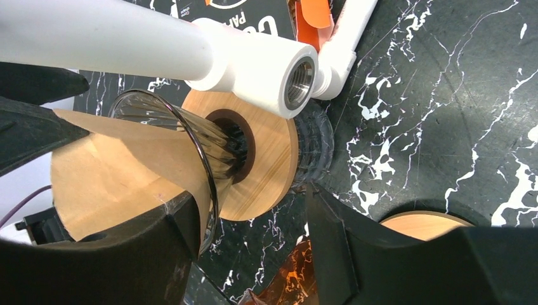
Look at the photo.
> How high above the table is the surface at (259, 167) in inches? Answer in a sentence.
It's 4.2 inches up.
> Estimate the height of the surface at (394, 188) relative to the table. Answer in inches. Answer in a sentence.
Its height is 0.0 inches.
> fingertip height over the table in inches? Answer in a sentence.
The drop is 6.1 inches.
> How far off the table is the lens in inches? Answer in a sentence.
The camera is at 10.7 inches.
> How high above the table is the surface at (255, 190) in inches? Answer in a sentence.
Its height is 4.2 inches.
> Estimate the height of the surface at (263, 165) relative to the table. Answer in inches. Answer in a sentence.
It's 4.2 inches up.
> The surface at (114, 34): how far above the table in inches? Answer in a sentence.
Its height is 8.7 inches.
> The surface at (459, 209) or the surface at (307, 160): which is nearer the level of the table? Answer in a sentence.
The surface at (459, 209) is lower.
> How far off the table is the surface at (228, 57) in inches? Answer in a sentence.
Its height is 6.8 inches.
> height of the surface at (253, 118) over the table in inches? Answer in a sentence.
Its height is 4.2 inches.
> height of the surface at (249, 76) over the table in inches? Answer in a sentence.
It's 6.5 inches up.
